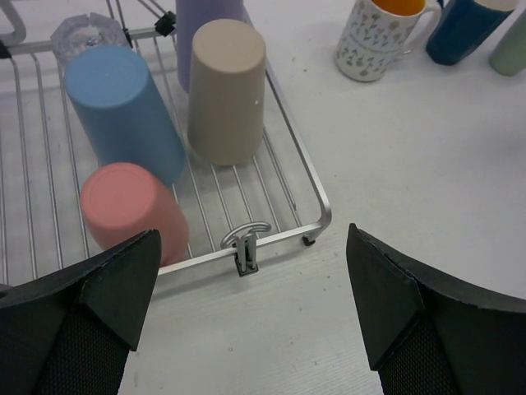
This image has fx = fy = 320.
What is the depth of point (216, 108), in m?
0.28
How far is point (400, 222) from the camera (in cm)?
41.2
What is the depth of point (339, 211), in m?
0.41
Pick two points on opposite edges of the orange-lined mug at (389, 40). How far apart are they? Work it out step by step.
Real size ≈ 13.4 cm
Endpoints: (339, 40), (425, 40)
Size in the image = 425 − 339 = 86 px
